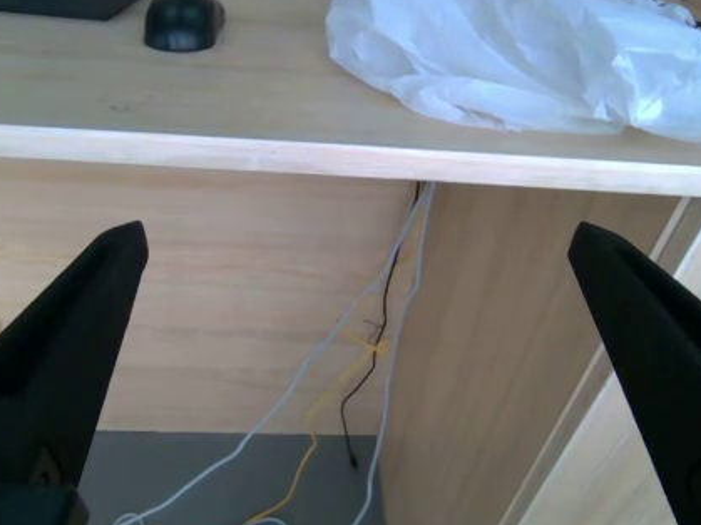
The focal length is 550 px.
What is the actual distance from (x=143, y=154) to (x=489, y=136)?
0.645ft

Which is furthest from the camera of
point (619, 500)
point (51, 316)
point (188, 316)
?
point (188, 316)

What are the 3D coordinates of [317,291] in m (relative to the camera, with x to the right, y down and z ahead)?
(-0.063, 0.054, 0.984)

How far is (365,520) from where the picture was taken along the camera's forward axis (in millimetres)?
1113

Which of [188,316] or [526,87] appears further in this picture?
[188,316]

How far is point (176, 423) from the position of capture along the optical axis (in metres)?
1.191

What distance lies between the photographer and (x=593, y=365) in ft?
1.471

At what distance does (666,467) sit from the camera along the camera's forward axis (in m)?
0.096

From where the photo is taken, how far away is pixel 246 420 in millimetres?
1193

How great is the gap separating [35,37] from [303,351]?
779 millimetres

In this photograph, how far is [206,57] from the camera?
38.7 centimetres

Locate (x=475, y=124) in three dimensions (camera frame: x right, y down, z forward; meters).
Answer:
(0.075, -0.083, 0.329)

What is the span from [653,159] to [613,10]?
9.6 centimetres

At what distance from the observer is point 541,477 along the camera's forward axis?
524 mm

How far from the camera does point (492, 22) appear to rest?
306 millimetres

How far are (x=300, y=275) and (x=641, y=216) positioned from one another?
2.106 ft

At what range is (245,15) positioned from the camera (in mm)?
481

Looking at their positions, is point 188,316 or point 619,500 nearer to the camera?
point 619,500

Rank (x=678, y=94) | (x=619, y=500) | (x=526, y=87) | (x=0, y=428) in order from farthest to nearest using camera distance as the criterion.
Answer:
(x=619, y=500) > (x=526, y=87) > (x=678, y=94) > (x=0, y=428)

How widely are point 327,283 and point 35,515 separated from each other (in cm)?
91.2

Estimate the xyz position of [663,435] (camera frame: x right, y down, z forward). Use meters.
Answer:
(0.055, 0.030, 0.097)

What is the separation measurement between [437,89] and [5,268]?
0.865m

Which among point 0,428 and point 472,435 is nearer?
point 0,428
